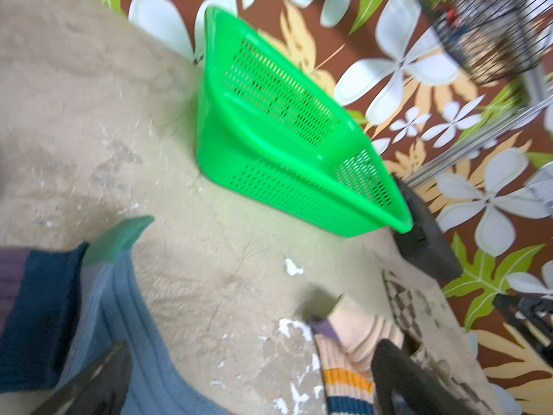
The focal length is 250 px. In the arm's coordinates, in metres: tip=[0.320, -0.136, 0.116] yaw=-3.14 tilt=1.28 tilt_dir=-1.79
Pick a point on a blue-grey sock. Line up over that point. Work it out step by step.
Blue-grey sock: pixel (132, 302)
Spot straight below the gripper: (155, 396)
Error right in the image ~ -0.029 m
Error up in the image ~ 0.047 m
Image right, in the arm's axes = (cos(yaw), sin(yaw)) = (cos(-3.14), sin(-3.14)) = (-1.000, -0.002)
Image up, in the arm's axes = (-sin(yaw), cos(yaw)) = (0.002, -1.000)
Move = error right * image right + error up * image up = -0.029 * (-1.000, -0.002) + 0.047 * (0.002, -1.000) = (0.029, -0.047) m
Target = tip + move = (0.320, -0.136) + (0.029, -0.047) = (0.349, -0.183) m
Length of the move = sqrt(0.029**2 + (-0.047)**2) = 0.055 m
Lined up before moving (within 0.02 m)? 0.055 >= 0.02, so no
